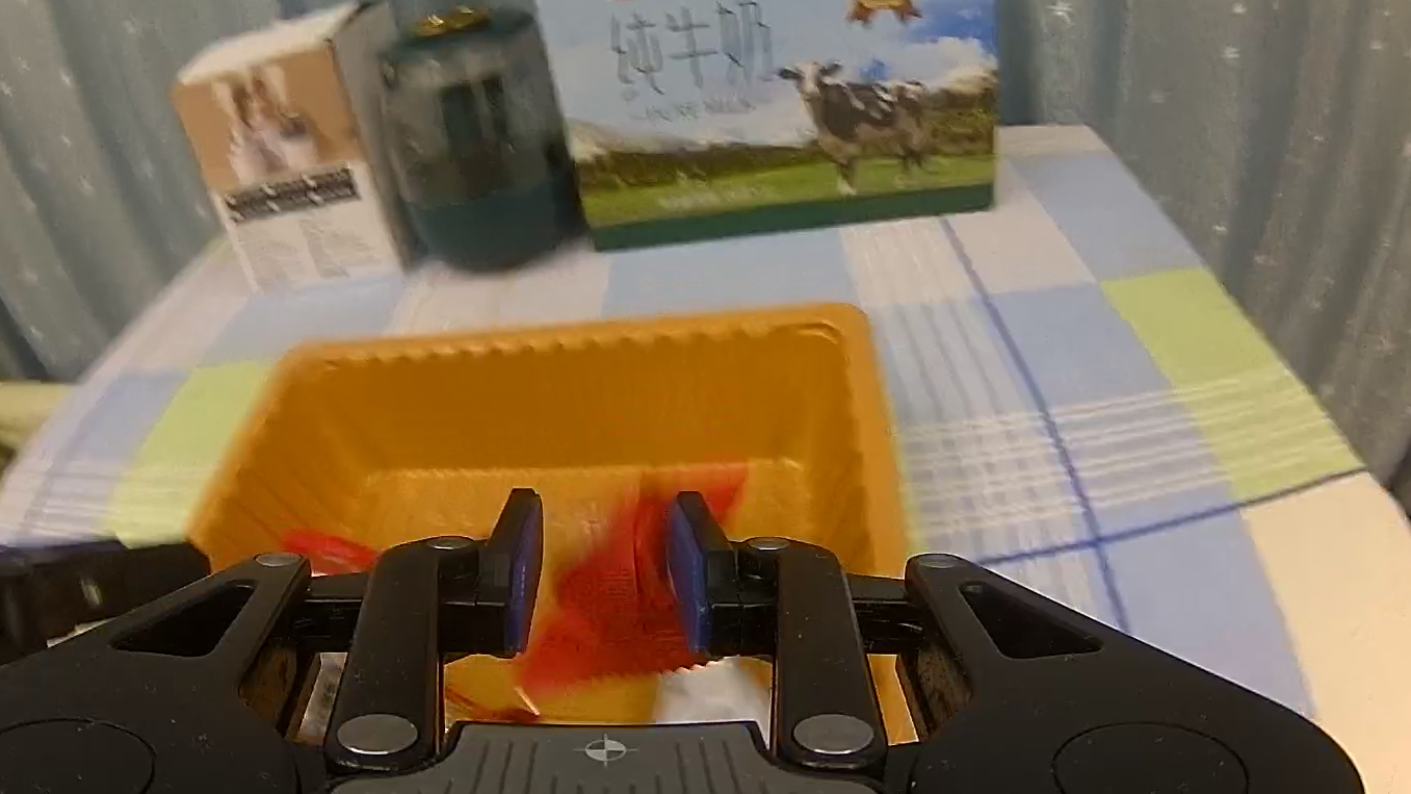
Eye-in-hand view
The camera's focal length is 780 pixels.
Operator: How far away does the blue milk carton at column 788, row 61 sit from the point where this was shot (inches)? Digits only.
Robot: 17.0
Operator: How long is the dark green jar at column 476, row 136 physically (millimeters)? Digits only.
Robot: 173
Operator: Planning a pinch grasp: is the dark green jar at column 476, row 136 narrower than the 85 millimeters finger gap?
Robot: no
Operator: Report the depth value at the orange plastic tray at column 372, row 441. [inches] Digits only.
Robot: 14.6
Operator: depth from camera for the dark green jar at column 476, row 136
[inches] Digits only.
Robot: 18.7
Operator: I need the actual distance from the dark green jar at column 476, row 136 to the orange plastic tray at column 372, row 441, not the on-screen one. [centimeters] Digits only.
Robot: 20.8
